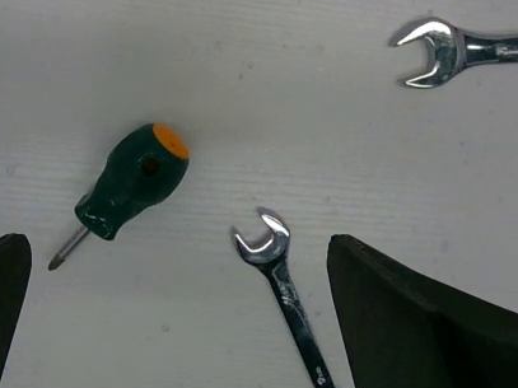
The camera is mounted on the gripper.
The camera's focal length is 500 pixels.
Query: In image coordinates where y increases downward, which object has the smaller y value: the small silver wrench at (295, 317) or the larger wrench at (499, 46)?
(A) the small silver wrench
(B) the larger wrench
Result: (B) the larger wrench
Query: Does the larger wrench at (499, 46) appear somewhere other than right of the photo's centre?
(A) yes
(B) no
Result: (B) no
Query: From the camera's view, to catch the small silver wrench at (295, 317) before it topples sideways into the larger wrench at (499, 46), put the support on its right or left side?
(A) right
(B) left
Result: (A) right
